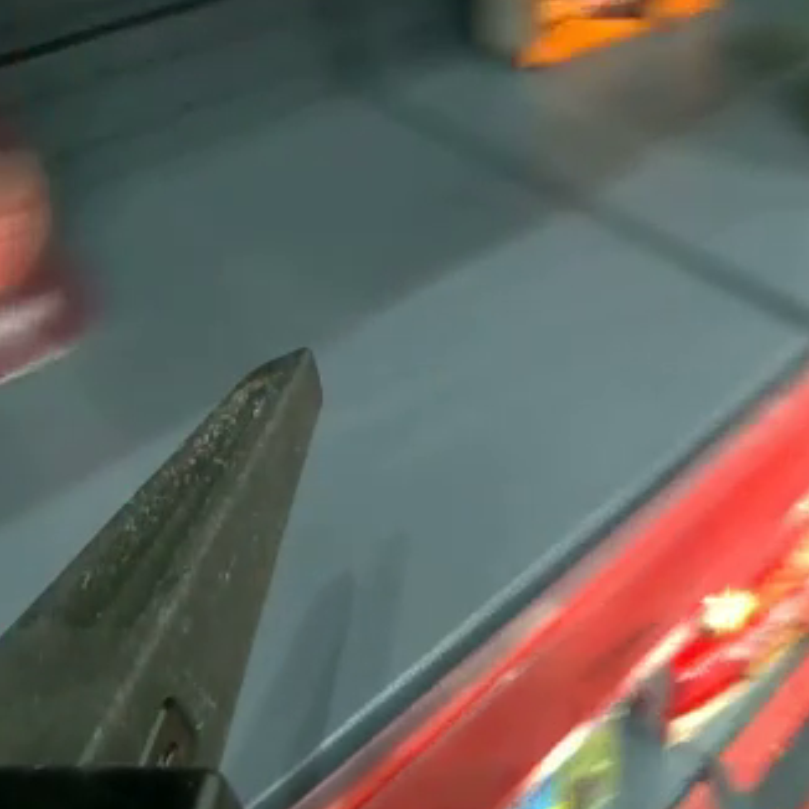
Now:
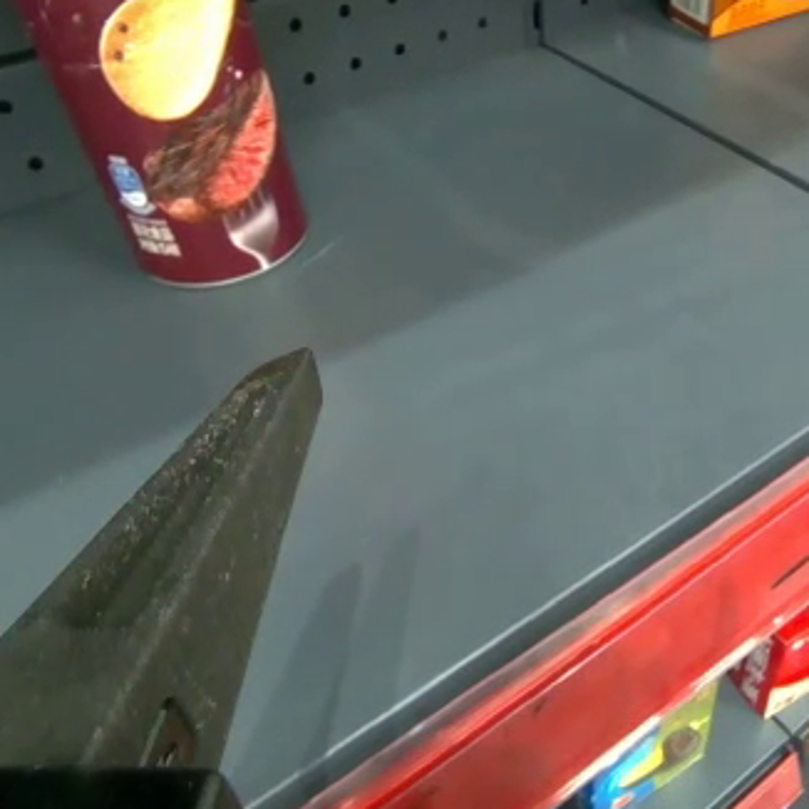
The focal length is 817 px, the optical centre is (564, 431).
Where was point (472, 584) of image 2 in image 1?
[248, 719]
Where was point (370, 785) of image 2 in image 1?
out of view
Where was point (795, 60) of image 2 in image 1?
[618, 88]
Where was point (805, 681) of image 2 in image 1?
[706, 705]
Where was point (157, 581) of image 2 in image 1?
on the gripper
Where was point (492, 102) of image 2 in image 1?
[296, 155]
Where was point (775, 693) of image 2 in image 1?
[675, 724]
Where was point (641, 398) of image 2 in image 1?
[443, 479]
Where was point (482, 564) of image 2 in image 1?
[260, 693]
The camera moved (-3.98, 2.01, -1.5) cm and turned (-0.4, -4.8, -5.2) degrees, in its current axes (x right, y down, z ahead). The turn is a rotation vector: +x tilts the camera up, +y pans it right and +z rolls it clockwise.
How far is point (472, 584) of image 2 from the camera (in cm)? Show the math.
In image 1: (248, 719)
Lens distortion: small
With the camera's turn undone = (248, 719) rotated by (0.4, 4.8, 5.2) degrees = (301, 678)
Parallax in x = 301 - 472 = -171 px
Pixels from centre = 301 - 564 = -263 px
Depth = (focal length · move right - pixels from centre · move ahead) / parallax = (817 · (-3.98) - (-263) · (-1.5)) / (-171) = (-3251.66 - 394.5) / (-171) = -3646.16 / (-171) = 21.3 cm
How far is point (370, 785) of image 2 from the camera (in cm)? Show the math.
In image 1: out of view, so can't triangulate
Estimated depth ≈ 17.9 cm
